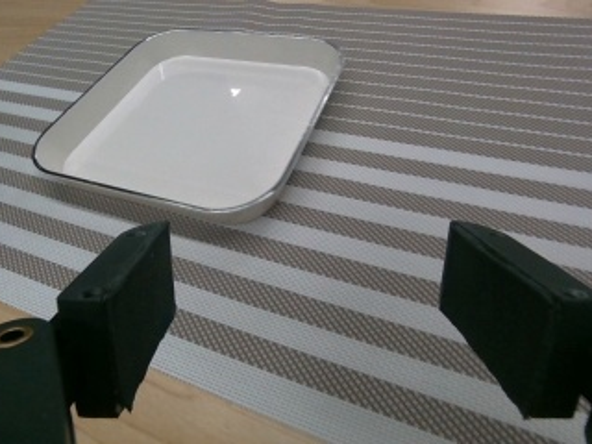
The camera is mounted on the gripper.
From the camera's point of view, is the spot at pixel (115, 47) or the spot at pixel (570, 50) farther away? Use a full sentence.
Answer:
Between the spot at pixel (570, 50) and the spot at pixel (115, 47), the object deeper in the scene is the spot at pixel (115, 47).
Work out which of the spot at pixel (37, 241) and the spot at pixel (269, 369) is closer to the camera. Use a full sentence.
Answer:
Of the spot at pixel (37, 241) and the spot at pixel (269, 369), the lower depth value goes to the spot at pixel (269, 369).
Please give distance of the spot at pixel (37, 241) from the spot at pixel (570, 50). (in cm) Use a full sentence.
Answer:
The spot at pixel (37, 241) and the spot at pixel (570, 50) are 32.8 centimeters apart.
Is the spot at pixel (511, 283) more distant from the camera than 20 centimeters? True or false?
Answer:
false
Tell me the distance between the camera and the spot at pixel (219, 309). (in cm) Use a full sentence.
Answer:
Seen from the camera, the spot at pixel (219, 309) lies at a depth of 16.7 centimeters.
